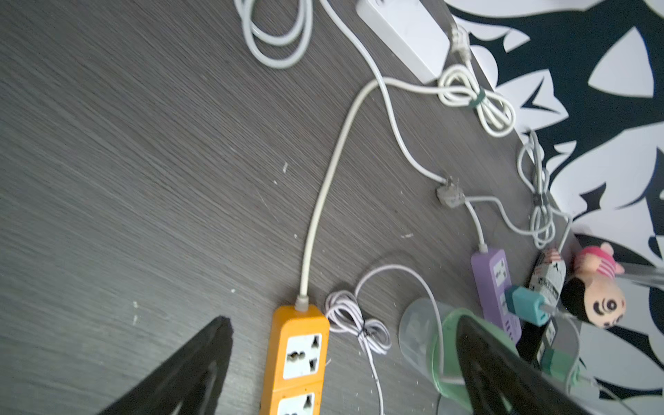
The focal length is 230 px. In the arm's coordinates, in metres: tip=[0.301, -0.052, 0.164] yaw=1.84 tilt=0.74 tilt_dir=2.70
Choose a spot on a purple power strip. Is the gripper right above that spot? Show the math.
Purple power strip: at (492, 278)
Going straight down, the gripper lands at: (259, 266)
Offset right in the image ~ 0.347 m
Offset up in the image ~ -0.049 m
Image right, in the arm's axes = (cos(yaw), sin(yaw)) = (cos(1.84), sin(1.84)) = (-0.266, 0.964)
Image up, in the arm's axes = (-sin(yaw), cos(yaw)) = (-0.964, -0.266)
Move = offset right * image right + offset up * image up = 0.347 * (-0.266, 0.964) + (-0.049) * (-0.964, -0.266) = (-0.045, 0.348) m
New position = tip + move = (0.301, -0.052) + (-0.045, 0.348) = (0.256, 0.296) m
Length of the move = sqrt((-0.045)**2 + 0.348**2) = 0.351 m
Lined up (within 0.02 m)? 0.351 >= 0.02, so no
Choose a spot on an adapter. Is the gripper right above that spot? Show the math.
Adapter: at (301, 330)
Going straight down, the gripper lands at: (259, 266)
Offset right in the image ~ 0.031 m
Offset up in the image ~ -0.052 m
Image right, in the arm's axes = (cos(yaw), sin(yaw)) = (cos(1.84), sin(1.84)) = (-0.266, 0.964)
Image up, in the arm's axes = (-sin(yaw), cos(yaw)) = (-0.964, -0.266)
Move = offset right * image right + offset up * image up = 0.031 * (-0.266, 0.964) + (-0.052) * (-0.964, -0.266) = (0.042, 0.044) m
New position = tip + move = (0.301, -0.052) + (0.042, 0.044) = (0.343, -0.008) m
Length of the move = sqrt(0.042**2 + 0.044**2) = 0.061 m
Lined up (within 0.02 m)? 0.061 >= 0.02, so no
